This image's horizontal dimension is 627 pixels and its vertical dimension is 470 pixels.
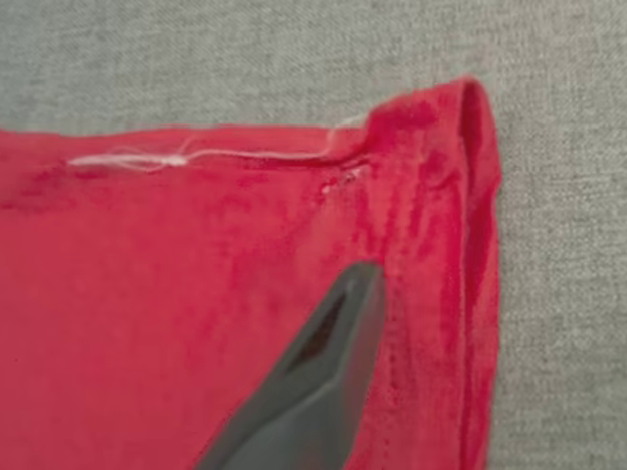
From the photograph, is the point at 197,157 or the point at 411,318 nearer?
the point at 411,318

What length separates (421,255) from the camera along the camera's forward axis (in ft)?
0.407

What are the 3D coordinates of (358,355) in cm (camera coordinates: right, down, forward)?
(0.6, 1.6, 9.3)

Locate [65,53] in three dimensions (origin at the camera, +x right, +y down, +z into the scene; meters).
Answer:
(-0.059, -0.044, 0.181)

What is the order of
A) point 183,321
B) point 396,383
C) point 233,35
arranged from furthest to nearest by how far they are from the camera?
point 233,35, point 183,321, point 396,383

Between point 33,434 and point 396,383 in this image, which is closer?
point 396,383

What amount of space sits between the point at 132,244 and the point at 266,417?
80 mm

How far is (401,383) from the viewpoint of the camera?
0.120m

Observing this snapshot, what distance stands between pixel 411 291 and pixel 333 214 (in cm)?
2.3

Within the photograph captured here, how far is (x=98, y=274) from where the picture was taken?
0.153 meters

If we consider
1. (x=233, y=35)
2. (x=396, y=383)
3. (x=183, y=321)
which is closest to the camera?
(x=396, y=383)

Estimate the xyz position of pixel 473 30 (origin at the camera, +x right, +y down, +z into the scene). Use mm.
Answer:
(33, -44, 137)

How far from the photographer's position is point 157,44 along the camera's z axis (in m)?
0.170

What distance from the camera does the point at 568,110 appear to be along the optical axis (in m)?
0.123

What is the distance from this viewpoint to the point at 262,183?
141 millimetres

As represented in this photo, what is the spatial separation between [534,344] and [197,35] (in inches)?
4.19

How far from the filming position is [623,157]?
0.116 metres

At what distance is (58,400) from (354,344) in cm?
8.0

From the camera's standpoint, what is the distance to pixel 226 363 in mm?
134

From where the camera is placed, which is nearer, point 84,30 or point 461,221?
point 461,221

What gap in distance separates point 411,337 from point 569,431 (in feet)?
0.106

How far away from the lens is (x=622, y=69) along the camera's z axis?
12.1cm

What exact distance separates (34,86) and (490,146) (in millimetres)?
116
